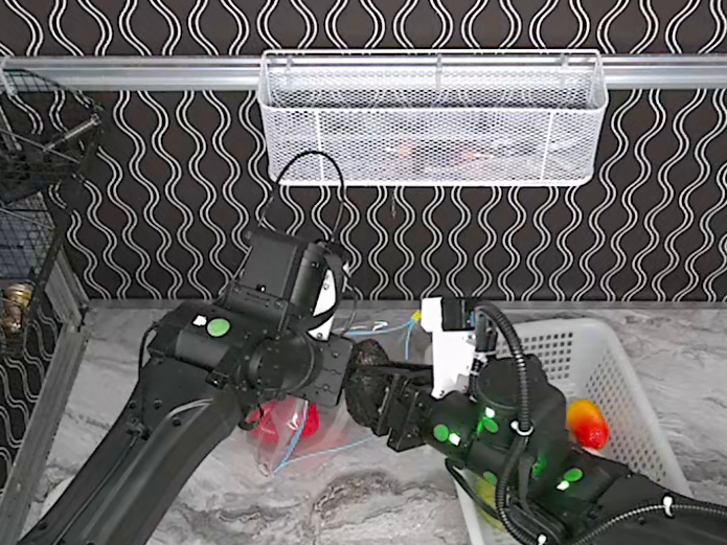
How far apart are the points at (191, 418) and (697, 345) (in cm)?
89.6
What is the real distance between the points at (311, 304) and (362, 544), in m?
0.431
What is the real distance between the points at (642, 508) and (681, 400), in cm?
60.2
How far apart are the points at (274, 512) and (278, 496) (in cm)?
2.3
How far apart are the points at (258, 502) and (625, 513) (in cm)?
56.5
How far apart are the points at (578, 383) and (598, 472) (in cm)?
48.0
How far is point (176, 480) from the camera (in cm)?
51.4
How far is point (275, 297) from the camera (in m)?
0.594
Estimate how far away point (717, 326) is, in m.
1.204
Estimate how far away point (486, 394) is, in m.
0.610
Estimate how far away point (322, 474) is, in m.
1.042
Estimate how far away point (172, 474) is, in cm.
50.8
